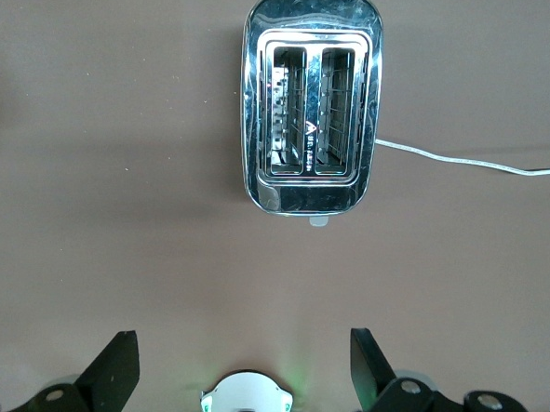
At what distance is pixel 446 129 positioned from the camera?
1.946 ft

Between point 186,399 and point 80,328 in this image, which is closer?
point 80,328

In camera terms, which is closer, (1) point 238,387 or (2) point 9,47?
(2) point 9,47

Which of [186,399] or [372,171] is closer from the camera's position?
[372,171]

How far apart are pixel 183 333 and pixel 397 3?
671 millimetres

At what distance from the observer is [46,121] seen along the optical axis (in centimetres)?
55.5

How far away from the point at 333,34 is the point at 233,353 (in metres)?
0.594

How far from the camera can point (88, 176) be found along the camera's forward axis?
23.06 inches

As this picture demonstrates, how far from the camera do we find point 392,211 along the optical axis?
632mm

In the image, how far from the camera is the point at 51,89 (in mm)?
542

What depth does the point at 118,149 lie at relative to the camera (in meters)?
0.575

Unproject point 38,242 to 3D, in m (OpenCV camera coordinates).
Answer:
(-0.412, 0.063, 0.615)

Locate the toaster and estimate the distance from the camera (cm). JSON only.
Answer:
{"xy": [311, 101], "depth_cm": 40.0}

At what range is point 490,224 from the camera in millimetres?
651

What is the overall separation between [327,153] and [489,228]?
0.375 metres

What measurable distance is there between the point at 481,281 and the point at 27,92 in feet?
2.782

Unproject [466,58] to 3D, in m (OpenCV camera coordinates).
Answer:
(0.298, -0.231, 0.560)

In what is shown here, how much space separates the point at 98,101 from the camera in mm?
551
